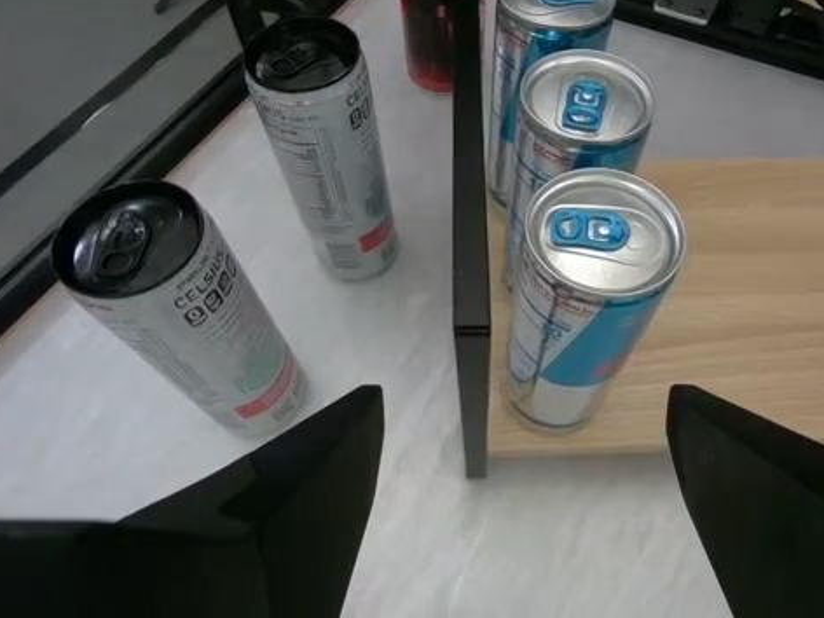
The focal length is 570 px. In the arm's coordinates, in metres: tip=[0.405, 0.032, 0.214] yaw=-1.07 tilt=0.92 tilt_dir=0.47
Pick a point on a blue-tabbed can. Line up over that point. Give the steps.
Blue-tabbed can: pixel (587, 91)
Where the gripper would land: (478, 573)
Gap right in the picture ≈ 0.036 m
Gap up in the picture ≈ 0.143 m
Picture right, in the arm's axes = (cos(yaw), sin(yaw)) = (cos(-1.07), sin(-1.07)) = (0.480, -0.877)
Picture up, in the arm's axes = (-sin(yaw), cos(yaw)) = (0.877, 0.480)
Move = gap right * picture right + gap up * picture up = 0.036 * (0.480, -0.877) + 0.143 * (0.877, 0.480) = (0.143, 0.037) m
Target = tip + move = (0.405, 0.032) + (0.143, 0.037) = (0.548, 0.069) m
Length of the move = sqrt(0.143^2 + 0.037^2) = 0.148 m
Lined up before the move (within 0.02 m)? 0.148 >= 0.02, so no
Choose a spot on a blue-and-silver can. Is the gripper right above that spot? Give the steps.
Blue-and-silver can: pixel (606, 231)
Where the gripper would land: (478, 573)
Gap right in the picture ≈ 0.035 m
Gap up in the picture ≈ 0.077 m
Picture right, in the arm's axes = (cos(yaw), sin(yaw)) = (cos(-1.07), sin(-1.07)) = (0.480, -0.877)
Picture up, in the arm's axes = (-sin(yaw), cos(yaw)) = (0.877, 0.480)
Move = gap right * picture right + gap up * picture up = 0.035 * (0.480, -0.877) + 0.077 * (0.877, 0.480) = (0.084, 0.006) m
Target = tip + move = (0.405, 0.032) + (0.084, 0.006) = (0.489, 0.038) m
Length of the move = sqrt(0.084^2 + 0.006^2) = 0.084 m
Lined up (within 0.02 m)? 0.084 >= 0.02, so no
